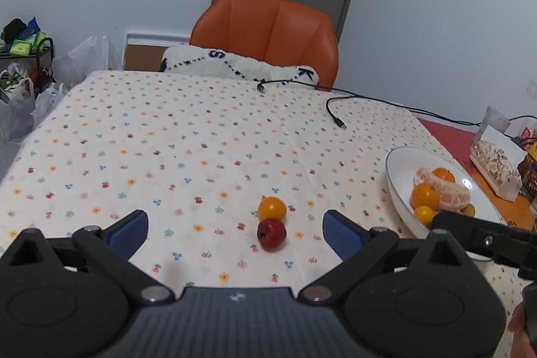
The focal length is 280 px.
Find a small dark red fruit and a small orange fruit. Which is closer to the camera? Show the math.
Small dark red fruit: pixel (272, 233), depth ≈ 21.0 cm
Small orange fruit: pixel (424, 194), depth ≈ 26.5 cm
Compare the depths: 21.0 < 26.5
Closer: small dark red fruit
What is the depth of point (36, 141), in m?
0.261
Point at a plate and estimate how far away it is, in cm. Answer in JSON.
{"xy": [403, 161], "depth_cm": 32.8}
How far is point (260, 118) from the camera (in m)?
0.405
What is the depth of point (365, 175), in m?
0.332
